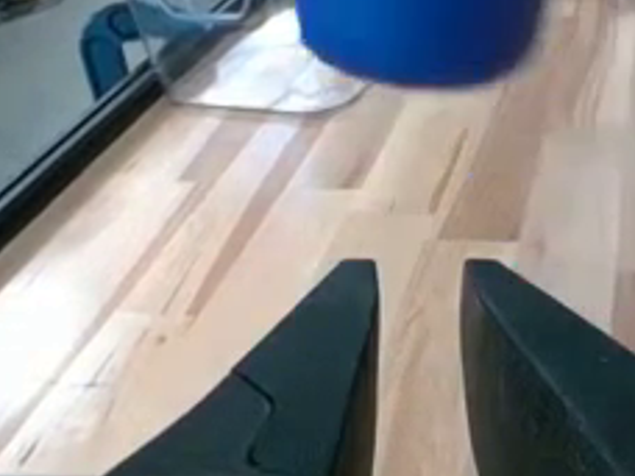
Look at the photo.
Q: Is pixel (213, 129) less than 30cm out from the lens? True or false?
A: False
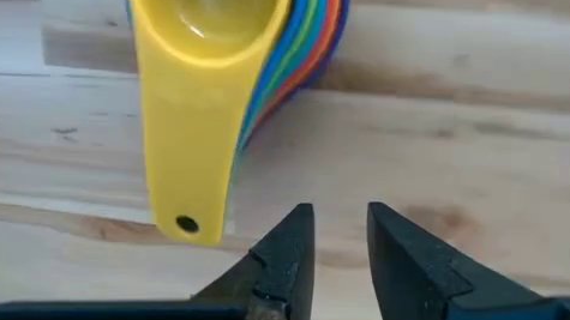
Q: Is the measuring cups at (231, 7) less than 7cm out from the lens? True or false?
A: False
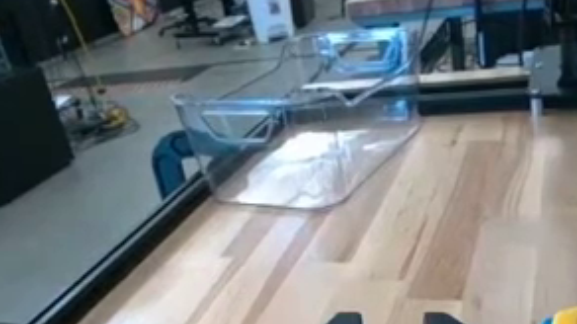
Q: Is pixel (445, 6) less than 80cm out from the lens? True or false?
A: False
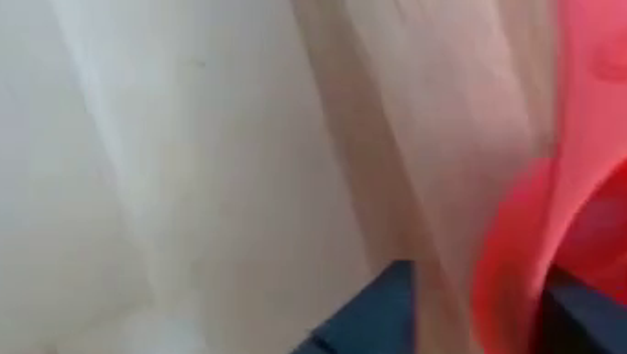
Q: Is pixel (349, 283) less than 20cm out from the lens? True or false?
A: True
